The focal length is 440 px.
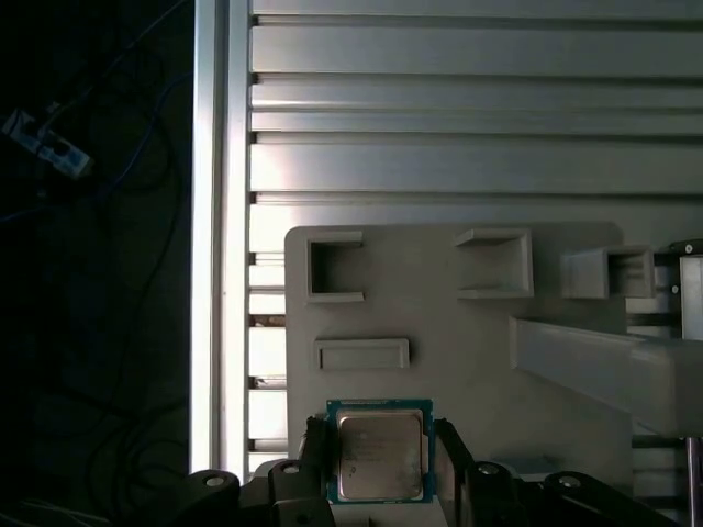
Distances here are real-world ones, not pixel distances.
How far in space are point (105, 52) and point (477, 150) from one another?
1223mm

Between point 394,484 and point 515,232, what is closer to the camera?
point 394,484

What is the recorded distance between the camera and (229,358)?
279 mm

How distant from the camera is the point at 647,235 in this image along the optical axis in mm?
286

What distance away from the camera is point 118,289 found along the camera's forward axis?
1106 millimetres

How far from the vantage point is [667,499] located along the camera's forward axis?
280 mm

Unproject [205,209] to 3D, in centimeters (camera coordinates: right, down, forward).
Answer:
(-9.4, -3.9, 27.9)

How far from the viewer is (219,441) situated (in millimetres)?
277

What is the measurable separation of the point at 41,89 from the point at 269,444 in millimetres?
1277

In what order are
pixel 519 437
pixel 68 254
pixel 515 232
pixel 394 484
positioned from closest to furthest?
pixel 394 484 < pixel 515 232 < pixel 519 437 < pixel 68 254

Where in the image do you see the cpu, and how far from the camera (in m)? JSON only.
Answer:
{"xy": [379, 452], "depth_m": 0.149}

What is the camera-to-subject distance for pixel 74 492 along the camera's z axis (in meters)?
1.093

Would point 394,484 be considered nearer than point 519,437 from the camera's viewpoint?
Yes

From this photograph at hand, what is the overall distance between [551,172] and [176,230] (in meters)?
1.023

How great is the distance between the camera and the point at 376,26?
0.946 feet

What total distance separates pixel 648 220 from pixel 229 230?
0.278m

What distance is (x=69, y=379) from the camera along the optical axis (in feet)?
3.584

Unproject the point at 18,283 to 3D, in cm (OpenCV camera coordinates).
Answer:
(-84.9, 3.7, 109.3)
